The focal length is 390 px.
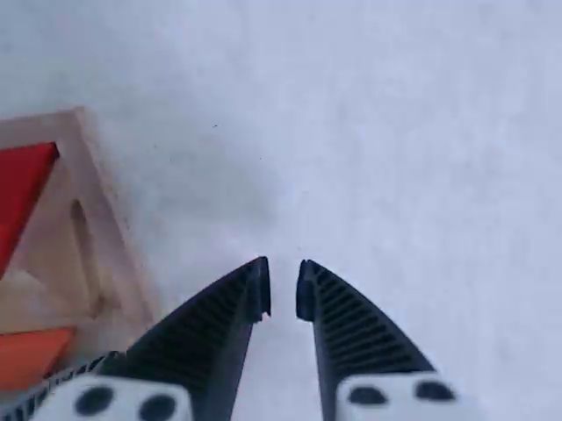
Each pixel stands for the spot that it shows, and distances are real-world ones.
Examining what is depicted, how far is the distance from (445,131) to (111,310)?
0.14 m

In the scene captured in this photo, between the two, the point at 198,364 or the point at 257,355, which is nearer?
the point at 198,364

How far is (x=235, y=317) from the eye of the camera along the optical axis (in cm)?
9.6

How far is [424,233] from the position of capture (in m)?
0.14

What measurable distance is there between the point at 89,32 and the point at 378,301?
0.439 feet

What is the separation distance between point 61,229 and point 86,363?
0.07m

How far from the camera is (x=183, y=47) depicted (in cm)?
11.6

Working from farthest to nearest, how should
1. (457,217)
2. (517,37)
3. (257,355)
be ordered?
(257,355), (457,217), (517,37)

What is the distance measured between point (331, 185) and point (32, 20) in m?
0.10

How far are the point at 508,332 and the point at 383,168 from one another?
0.09 metres

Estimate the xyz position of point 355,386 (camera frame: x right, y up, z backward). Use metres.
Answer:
(0.013, -0.035, -0.080)

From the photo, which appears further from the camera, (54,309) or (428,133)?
(54,309)

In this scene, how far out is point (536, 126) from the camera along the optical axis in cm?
12.2

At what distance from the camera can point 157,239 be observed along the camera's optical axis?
0.482ft

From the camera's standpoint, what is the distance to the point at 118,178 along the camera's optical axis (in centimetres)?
13.6

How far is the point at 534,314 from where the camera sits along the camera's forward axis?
155mm

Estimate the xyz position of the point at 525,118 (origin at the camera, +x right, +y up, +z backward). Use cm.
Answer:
(7.2, 2.8, -12.2)

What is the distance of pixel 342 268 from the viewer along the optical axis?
15.0 centimetres

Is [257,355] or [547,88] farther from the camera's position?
[257,355]

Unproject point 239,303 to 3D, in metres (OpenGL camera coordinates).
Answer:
(-0.013, -0.024, -0.100)

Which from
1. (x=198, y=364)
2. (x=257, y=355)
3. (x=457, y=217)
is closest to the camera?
(x=198, y=364)

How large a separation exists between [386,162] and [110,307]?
4.62 inches

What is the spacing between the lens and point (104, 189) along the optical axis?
0.13 meters
